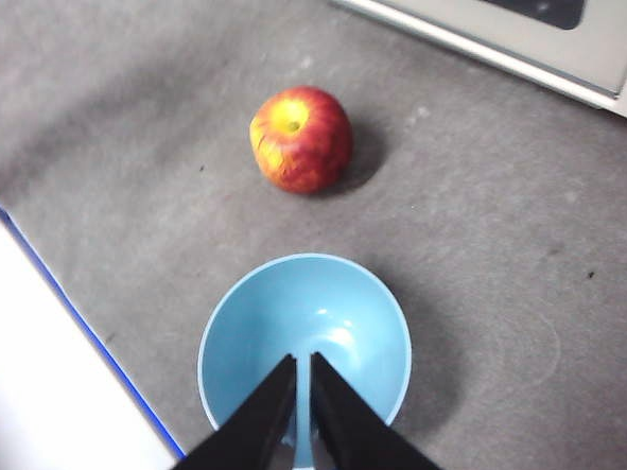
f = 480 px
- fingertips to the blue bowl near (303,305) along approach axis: 7.0 in
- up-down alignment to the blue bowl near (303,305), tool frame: 2.9 in down
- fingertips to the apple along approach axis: 8.9 in
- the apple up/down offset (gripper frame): 1.3 in up
